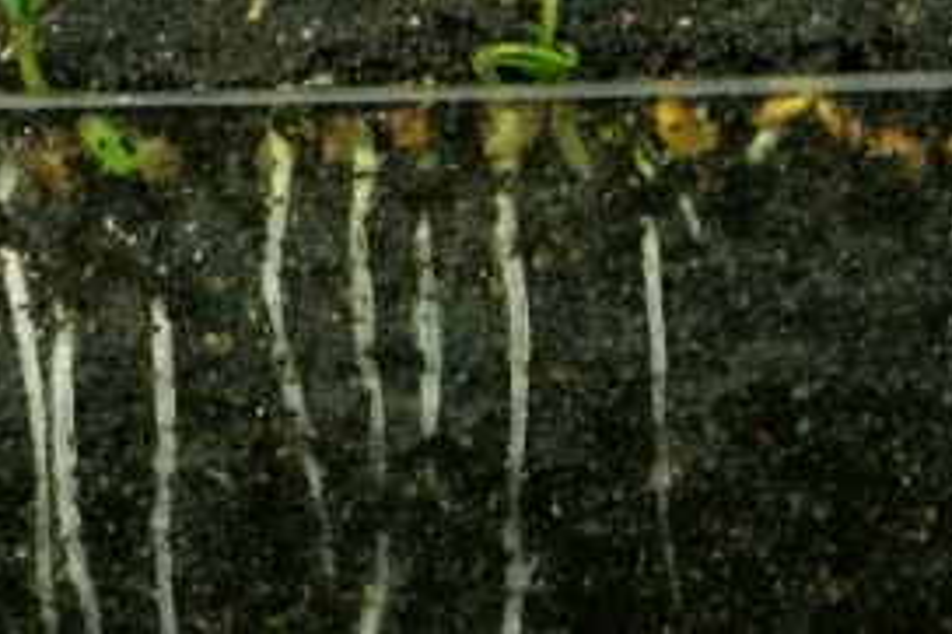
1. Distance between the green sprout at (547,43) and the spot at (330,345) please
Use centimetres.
2.5
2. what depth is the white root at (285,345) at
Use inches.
10.0
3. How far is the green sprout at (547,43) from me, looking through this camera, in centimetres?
25.2
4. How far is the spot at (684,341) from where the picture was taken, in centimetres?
25.3
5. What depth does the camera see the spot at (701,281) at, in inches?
9.9
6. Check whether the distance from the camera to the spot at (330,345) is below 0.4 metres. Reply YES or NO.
YES.
